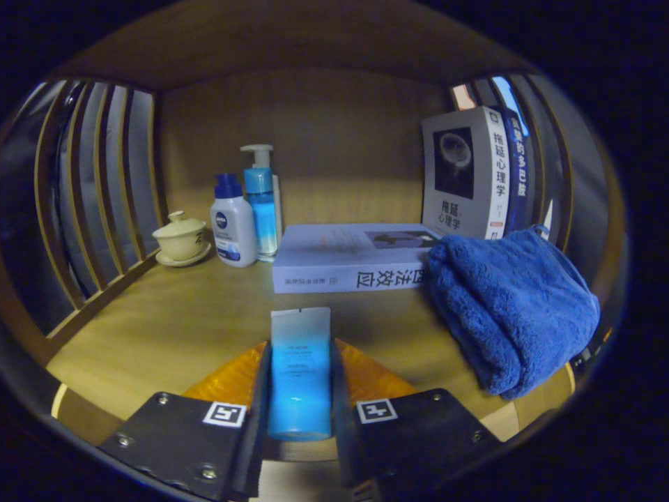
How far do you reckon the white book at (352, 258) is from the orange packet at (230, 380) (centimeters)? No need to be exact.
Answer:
18 centimeters
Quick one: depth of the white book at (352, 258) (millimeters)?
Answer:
240 millimeters
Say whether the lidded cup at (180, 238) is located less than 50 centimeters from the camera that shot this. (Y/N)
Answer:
Y
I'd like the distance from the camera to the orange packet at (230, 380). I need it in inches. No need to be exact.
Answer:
3 inches
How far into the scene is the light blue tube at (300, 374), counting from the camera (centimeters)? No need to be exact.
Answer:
10 centimeters
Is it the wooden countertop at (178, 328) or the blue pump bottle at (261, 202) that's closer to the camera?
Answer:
The wooden countertop
